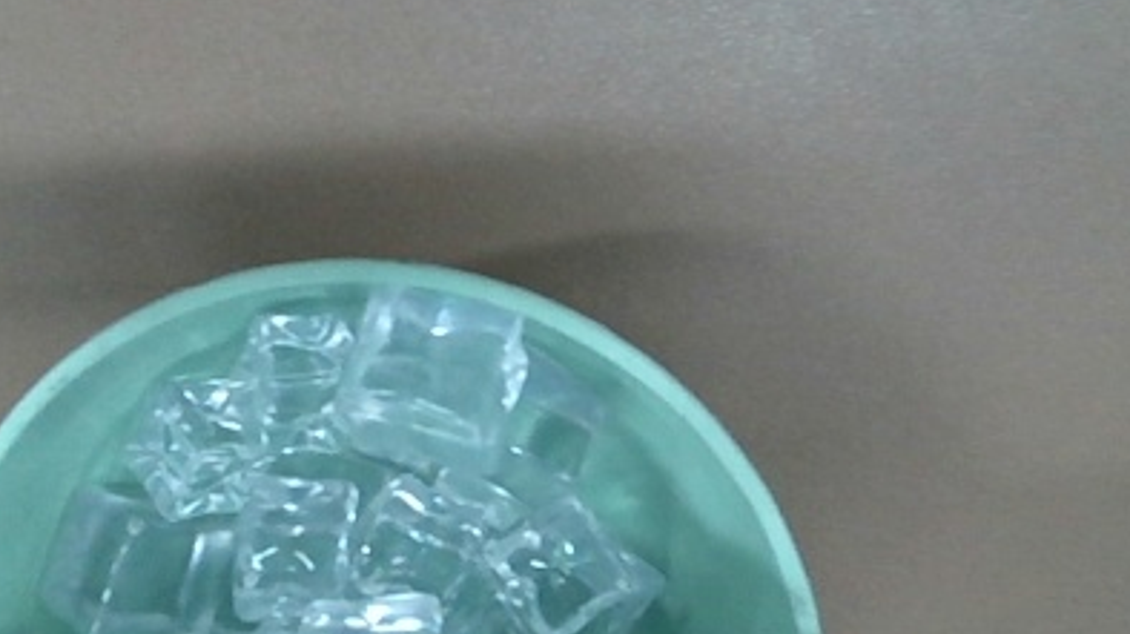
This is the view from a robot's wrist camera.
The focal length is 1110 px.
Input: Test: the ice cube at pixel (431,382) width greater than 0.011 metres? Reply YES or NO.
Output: YES.
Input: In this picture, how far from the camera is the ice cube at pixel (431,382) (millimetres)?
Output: Approx. 174 millimetres.
